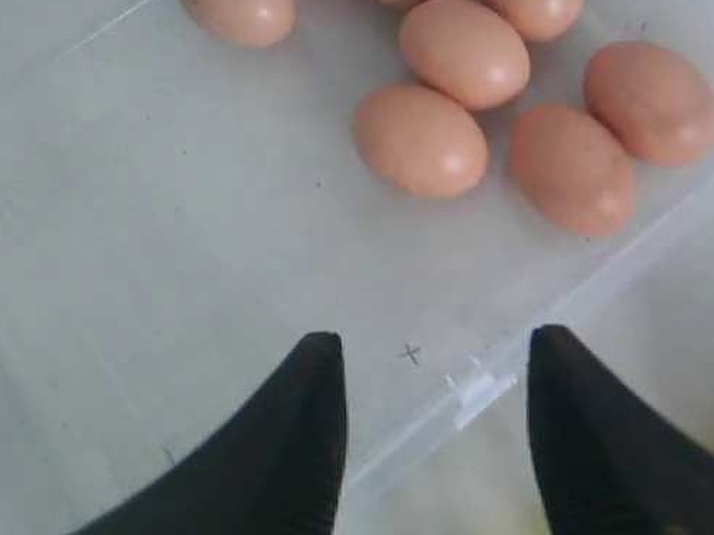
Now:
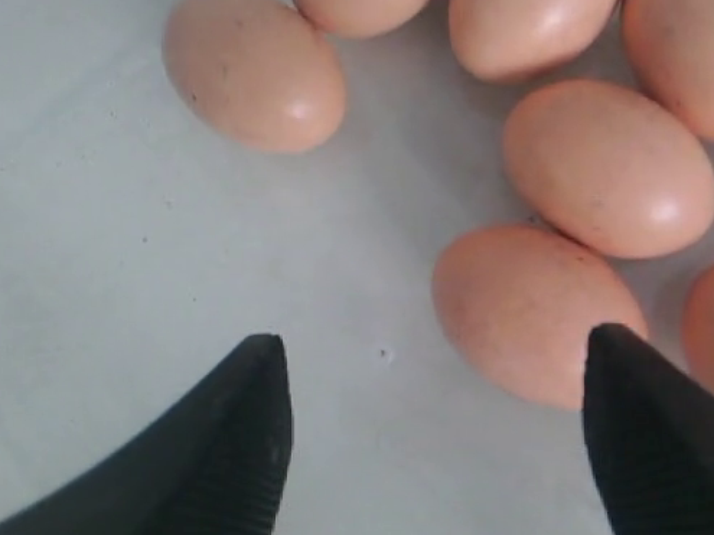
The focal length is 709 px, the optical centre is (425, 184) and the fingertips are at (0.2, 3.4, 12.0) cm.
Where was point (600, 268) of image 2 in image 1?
[460, 110]
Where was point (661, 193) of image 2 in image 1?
[496, 61]
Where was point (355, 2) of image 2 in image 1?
out of view
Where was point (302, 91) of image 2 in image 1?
[267, 0]
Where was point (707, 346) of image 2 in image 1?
[523, 155]
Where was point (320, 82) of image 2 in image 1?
out of view
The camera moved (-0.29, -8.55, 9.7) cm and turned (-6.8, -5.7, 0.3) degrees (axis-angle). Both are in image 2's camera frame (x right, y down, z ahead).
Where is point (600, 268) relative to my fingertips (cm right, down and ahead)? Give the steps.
Match in image 1: (460, 110)
Lens distortion: small
With the camera's turn undone = (460, 110) rotated by (6.8, 5.7, -0.3) degrees = (532, 22)
Shift in y = 22 - 268 = -246 px
Pixels from centre = 22 - 184 = -162 px
Depth = (focal length * move down - pixels from centre * move ahead) / shift = (709 * (-8.55) - (-162) * 9.7) / (-246) = (-6061.95 - (-1571.4)) / (-246) = -4490.55 / (-246) = 18.3 cm
Right of the camera = (x - centre x) * depth / focal length = (600 - 425) * 18.3 / 709 = 4.5 cm
Down from the camera = (y - centre y) * depth / focal length = (268 - 184) * 18.3 / 709 = 2.2 cm
Offset = (right, down, depth) - fingertips = (4.5, 2.2, 18.3) - (0.2, 3.4, 12.0) = (4.3, -1.2, 6.3) cm
Between the fingers? no
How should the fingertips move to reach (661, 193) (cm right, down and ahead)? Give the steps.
Match in image 1: (496, 61)
Lens distortion: small
With the camera's turn undone = (496, 61) rotated by (6.8, 5.7, -0.3) degrees = (570, -31)
Shift in y = -31 - 193 = -224 px
Pixels from centre = -31 - 184 = -215 px
Depth = (focal length * move down - pixels from centre * move ahead) / shift = (709 * (-8.55) - (-215) * 9.7) / (-224) = (-6061.95 - (-2085.5)) / (-224) = -3976.45 / (-224) = 17.8 cm
Right of the camera = (x - centre x) * depth / focal length = (661 - 425) * 17.8 / 709 = 5.9 cm
Down from the camera = (y - centre y) * depth / focal length = (193 - 184) * 17.8 / 709 = 0.2 cm
Offset = (right, down, depth) - fingertips = (5.9, 0.2, 17.8) - (0.2, 3.4, 12.0) = (5.7, -3.2, 5.8) cm
Between the fingers? no
